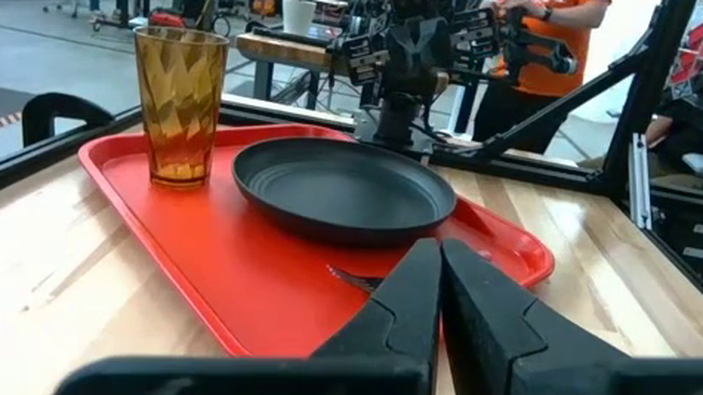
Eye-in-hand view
Prompt: So how far is the spot at pixel (397, 216) from the spot at pixel (166, 116)?
a: 0.6 ft
b: 1.3 ft
c: 2.0 ft
d: 0.9 ft
Response: d

Prompt: So how far is the spot at pixel (6, 116) from the spot at pixel (96, 37)?
a: 2.2 ft
b: 8.5 ft
c: 4.4 ft
d: 1.1 ft
Response: b

Prompt: So how far is the spot at pixel (125, 74) from the spot at pixel (564, 85)?
a: 7.1 ft
b: 12.1 ft
c: 4.2 ft
d: 20.5 ft
Response: b

Prompt: Which is closer: the spot at pixel (564, 85), the spot at pixel (397, 27)?
a: the spot at pixel (564, 85)
b: the spot at pixel (397, 27)
Response: b

Prompt: how far past the spot at pixel (166, 116) is the spot at pixel (96, 37), depth-wise
a: 69.8 ft
b: 33.2 ft
c: 146.6 ft
d: 15.8 ft
Response: d

